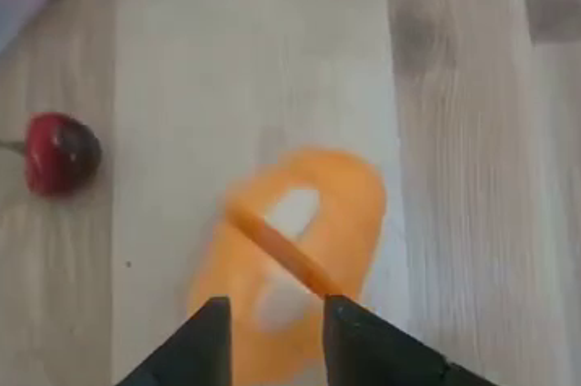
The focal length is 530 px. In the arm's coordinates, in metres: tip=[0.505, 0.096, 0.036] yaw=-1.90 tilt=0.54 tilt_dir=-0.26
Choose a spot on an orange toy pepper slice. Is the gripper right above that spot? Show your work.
Orange toy pepper slice: pixel (299, 247)
Spot straight below the gripper: (277, 316)
Gap right in the picture ≈ 0.004 m
Gap up in the picture ≈ 0.015 m
Picture right, in the arm's axes = (cos(yaw), sin(yaw)) = (cos(-1.90), sin(-1.90)) = (-0.323, -0.946)
Picture up, in the arm's axes = (-sin(yaw), cos(yaw)) = (0.946, -0.323)
Move = gap right · picture right + gap up · picture up = 0.004 · (-0.323, -0.946) + 0.015 · (0.946, -0.323) = (0.013, -0.009) m
Target = tip + move = (0.505, 0.096) + (0.013, -0.009) = (0.518, 0.087) m
Distance to move = √(0.013² + (-0.009)²) = 0.016 m
Lined up (within 0.02 m)? 0.016 < 0.02, so yes
